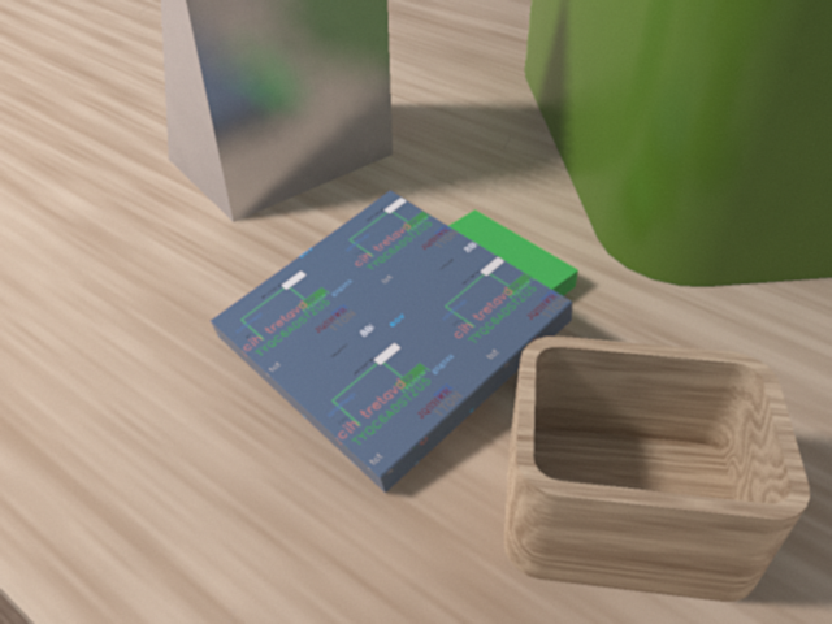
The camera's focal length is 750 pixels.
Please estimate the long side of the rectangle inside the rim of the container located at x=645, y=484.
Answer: 6 cm
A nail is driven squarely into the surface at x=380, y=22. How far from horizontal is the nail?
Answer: 0 deg
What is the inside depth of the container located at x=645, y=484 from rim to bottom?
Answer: 4 cm
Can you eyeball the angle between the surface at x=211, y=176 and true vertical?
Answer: 0 deg
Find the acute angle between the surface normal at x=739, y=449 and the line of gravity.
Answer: 90 deg
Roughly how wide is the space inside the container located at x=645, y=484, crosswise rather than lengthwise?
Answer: 5 cm
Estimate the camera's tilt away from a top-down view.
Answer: 46 deg
